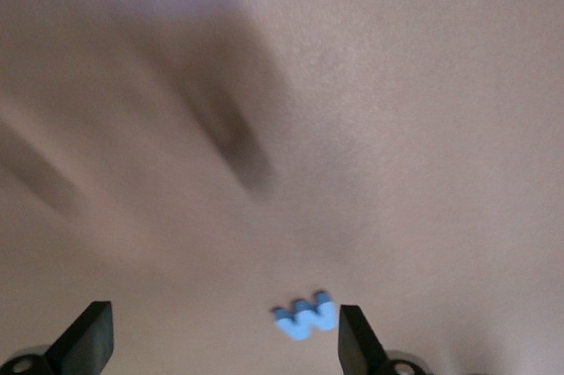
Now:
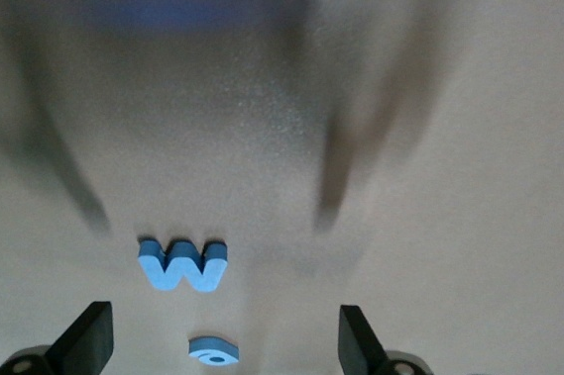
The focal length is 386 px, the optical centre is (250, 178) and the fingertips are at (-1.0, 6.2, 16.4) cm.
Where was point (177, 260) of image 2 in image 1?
[301, 314]
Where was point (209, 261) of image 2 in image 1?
[321, 306]
